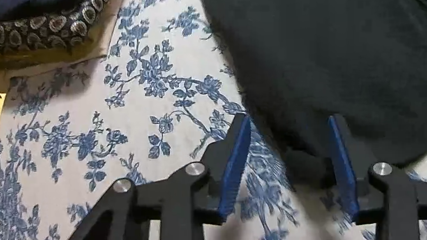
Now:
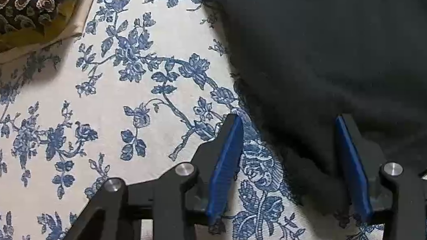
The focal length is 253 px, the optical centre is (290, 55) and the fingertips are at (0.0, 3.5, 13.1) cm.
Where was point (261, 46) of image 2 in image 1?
[262, 69]
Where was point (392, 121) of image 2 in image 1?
[376, 126]
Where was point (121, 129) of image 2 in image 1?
[148, 134]
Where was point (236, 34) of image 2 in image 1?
[242, 58]
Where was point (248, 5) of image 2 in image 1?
[251, 36]
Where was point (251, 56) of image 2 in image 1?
[254, 76]
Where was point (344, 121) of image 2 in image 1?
[336, 125]
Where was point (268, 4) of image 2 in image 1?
[267, 35]
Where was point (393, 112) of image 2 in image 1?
[377, 118]
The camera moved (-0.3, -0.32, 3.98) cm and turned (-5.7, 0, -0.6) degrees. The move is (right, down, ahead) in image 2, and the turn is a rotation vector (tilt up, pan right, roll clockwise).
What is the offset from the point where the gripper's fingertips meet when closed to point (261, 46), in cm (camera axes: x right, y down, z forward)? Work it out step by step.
Match in image 1: (262, 69)
Lens distortion: small
Without the rotation = (262, 69) rotated by (5.7, 0, 0.6) degrees = (262, 44)
Disparity in y = 44 − 46 = -2 px, too small to triangulate
Depth ≈ 14.9 cm
Right of the camera = (x − centre x) × depth ÷ focal length = (261 − 290) × 14.9 ÷ 253 = -1.7 cm
Down from the camera = (y − centre y) × depth ÷ focal length = (46 − 55) × 14.9 ÷ 253 = -0.5 cm
From the fingertips = (right, down, depth) − fingertips = (-1.7, -0.5, 14.9) − (0.0, 3.5, 13.1) = (-1.7, -4.0, 1.8) cm
Would the fingertips close on that exact spot? no
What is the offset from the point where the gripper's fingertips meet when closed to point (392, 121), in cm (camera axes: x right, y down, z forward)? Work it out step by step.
Match in image 1: (376, 126)
Lens distortion: too large to triangulate
Depth ≈ 13.1 cm
Right of the camera ≈ 5.8 cm
Down from the camera ≈ 3.8 cm
From the fingertips = (right, down, depth) − fingertips = (5.8, 3.8, 13.1) − (0.0, 3.5, 13.1) = (5.8, 0.3, 0.0) cm
Would the fingertips close on that exact spot? no
